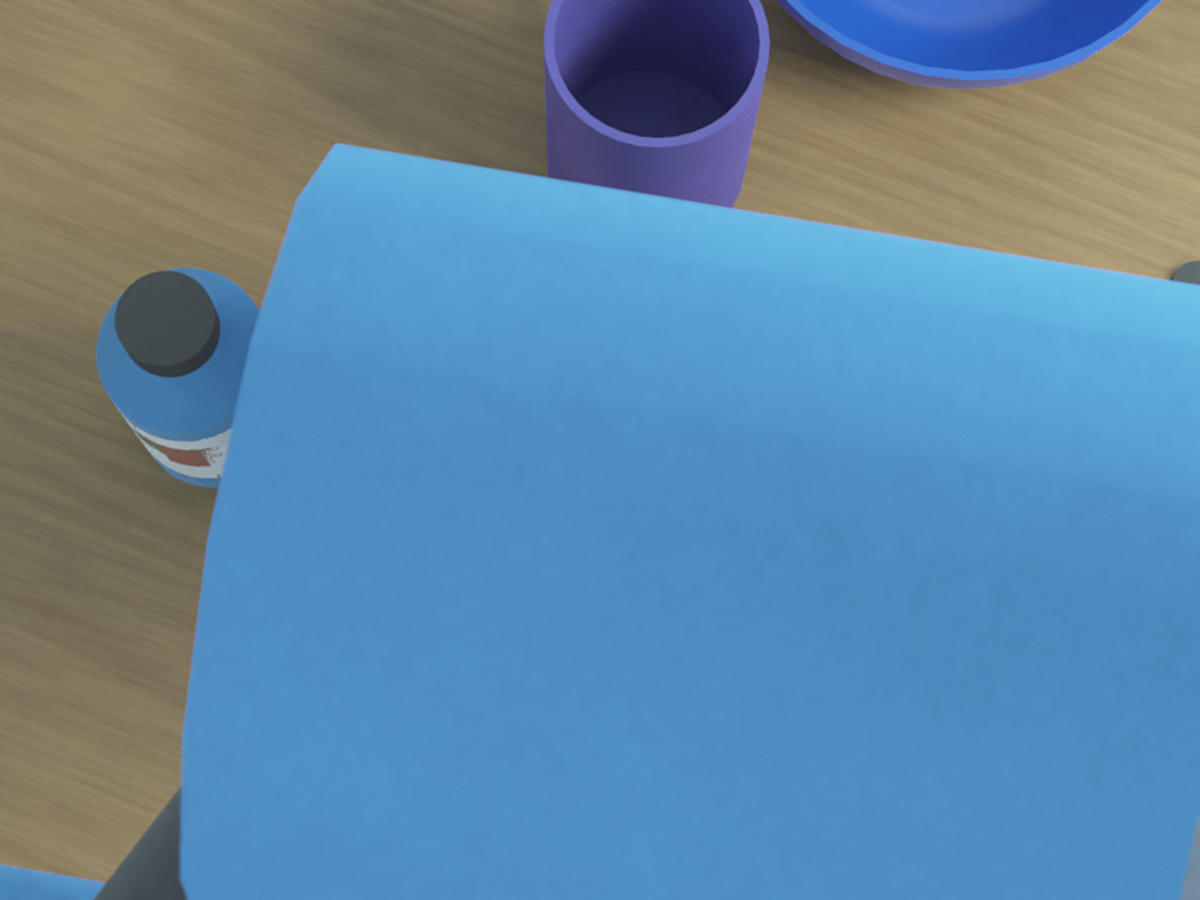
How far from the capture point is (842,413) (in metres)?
0.249

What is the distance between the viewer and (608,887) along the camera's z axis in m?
0.253

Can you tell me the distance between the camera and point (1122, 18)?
2.638ft

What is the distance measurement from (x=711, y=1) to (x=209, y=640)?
557mm

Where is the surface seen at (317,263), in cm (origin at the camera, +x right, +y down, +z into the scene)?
(-3.1, -2.0, 25.6)

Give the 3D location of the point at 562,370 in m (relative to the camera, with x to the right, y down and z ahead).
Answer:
(-0.004, -0.008, 0.250)

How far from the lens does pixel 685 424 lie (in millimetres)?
247

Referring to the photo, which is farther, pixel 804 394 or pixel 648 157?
pixel 648 157

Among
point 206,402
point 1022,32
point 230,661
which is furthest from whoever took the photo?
point 1022,32

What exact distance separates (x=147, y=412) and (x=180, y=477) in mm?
77

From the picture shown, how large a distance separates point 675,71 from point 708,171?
0.088m

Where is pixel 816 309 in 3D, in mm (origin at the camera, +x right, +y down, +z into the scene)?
(24, -15, 259)

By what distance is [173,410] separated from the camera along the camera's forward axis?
0.727 meters

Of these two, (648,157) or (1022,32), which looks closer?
(648,157)

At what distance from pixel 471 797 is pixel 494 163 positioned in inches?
23.91

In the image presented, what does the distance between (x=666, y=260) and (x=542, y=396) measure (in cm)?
2.5

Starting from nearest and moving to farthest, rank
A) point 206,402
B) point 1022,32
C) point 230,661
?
point 230,661
point 206,402
point 1022,32

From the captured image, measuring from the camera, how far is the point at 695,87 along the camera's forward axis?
0.842m

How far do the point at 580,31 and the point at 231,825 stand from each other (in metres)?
0.560

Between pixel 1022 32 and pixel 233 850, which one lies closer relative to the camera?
pixel 233 850

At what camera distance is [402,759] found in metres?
0.246

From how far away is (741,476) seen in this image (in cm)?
24.6

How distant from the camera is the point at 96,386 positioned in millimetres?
817
